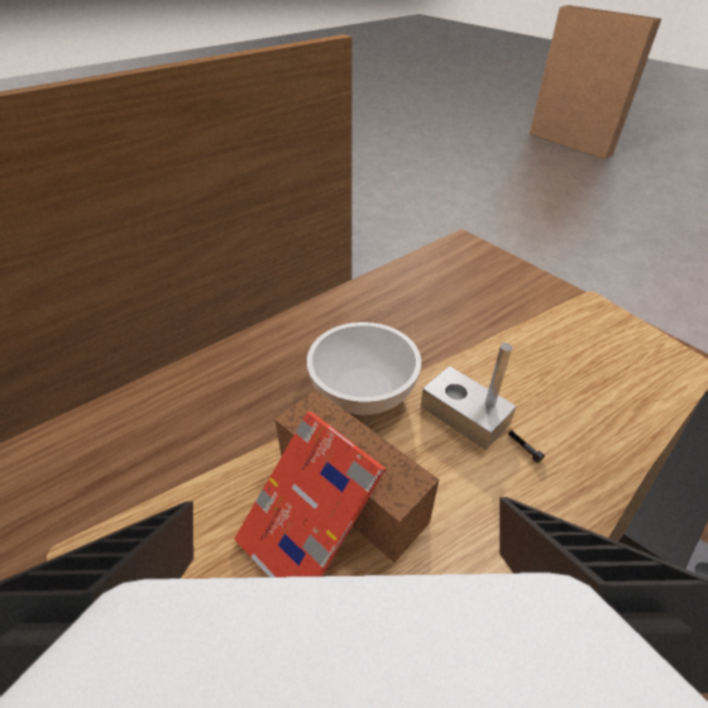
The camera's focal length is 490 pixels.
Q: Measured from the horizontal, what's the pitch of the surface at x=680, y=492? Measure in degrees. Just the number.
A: 0
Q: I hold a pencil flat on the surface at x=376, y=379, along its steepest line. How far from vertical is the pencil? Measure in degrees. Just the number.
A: 90
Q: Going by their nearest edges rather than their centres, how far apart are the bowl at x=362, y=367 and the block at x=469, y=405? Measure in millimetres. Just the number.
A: 8
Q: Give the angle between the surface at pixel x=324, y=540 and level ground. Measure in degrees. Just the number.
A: 43
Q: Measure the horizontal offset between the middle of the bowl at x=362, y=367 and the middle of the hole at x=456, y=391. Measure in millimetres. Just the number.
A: 87
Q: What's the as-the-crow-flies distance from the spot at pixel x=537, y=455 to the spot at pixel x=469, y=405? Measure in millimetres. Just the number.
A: 70
